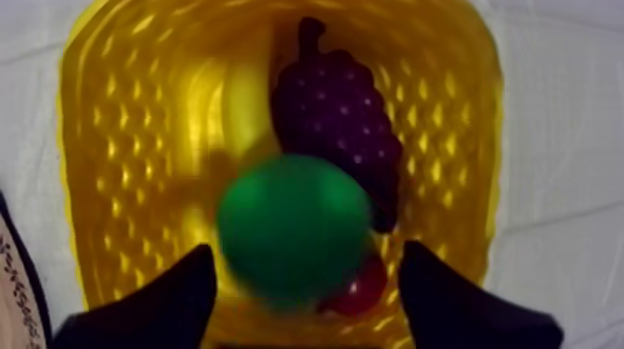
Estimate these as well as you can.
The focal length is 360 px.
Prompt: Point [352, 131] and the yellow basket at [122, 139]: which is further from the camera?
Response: point [352, 131]

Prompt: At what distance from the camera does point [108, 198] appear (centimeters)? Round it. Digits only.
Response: 14

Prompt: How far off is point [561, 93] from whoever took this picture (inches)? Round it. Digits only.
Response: 10

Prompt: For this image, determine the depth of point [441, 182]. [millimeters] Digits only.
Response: 181

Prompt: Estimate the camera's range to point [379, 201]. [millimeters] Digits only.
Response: 198

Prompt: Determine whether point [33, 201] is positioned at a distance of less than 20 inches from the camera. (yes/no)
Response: Yes

